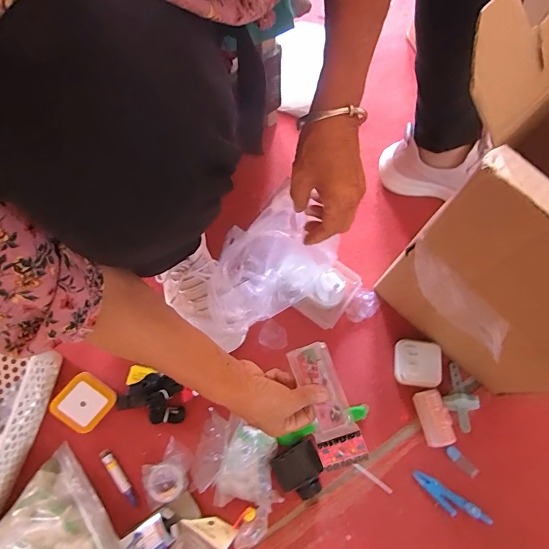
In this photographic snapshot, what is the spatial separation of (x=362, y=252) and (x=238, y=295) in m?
0.241

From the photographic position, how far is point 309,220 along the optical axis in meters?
0.392

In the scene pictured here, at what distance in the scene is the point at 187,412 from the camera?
527 millimetres

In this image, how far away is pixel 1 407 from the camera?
0.524 metres

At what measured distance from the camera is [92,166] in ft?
1.426

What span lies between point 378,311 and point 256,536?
34.9 centimetres

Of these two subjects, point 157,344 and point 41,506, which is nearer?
point 157,344

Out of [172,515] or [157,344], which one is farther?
[172,515]

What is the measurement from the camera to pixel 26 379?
0.456m

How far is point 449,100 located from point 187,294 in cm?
43.3

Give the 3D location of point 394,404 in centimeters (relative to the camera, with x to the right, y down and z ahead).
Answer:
(17.3, 18.6, 53.4)

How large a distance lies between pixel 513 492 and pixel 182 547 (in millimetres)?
478

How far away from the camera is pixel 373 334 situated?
57.0 centimetres

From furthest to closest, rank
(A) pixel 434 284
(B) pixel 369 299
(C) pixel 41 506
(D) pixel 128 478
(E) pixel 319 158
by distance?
(B) pixel 369 299
(D) pixel 128 478
(C) pixel 41 506
(A) pixel 434 284
(E) pixel 319 158

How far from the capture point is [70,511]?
17.28 inches

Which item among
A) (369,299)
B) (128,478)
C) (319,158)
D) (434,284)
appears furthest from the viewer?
(369,299)

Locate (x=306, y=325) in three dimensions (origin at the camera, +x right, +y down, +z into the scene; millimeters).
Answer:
(50, 78, 573)

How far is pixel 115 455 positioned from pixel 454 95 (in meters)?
0.655

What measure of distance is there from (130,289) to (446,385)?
46.2 centimetres

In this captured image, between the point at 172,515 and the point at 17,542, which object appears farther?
the point at 172,515

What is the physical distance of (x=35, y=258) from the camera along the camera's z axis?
0.232 meters

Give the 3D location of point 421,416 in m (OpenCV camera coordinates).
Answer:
(0.205, 0.198, 0.518)

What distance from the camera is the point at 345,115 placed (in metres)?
0.305
